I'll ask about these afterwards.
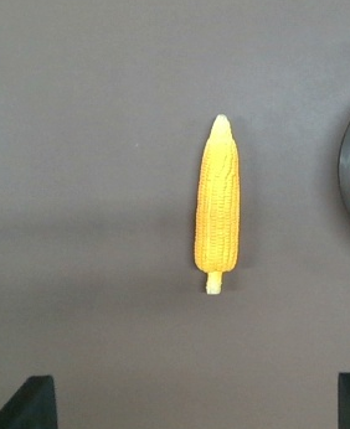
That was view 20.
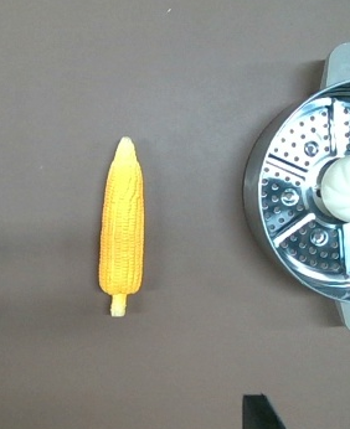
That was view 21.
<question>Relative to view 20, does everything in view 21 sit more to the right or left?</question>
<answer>left</answer>
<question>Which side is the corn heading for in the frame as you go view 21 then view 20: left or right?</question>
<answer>right</answer>
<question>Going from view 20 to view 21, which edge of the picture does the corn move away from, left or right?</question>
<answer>right</answer>
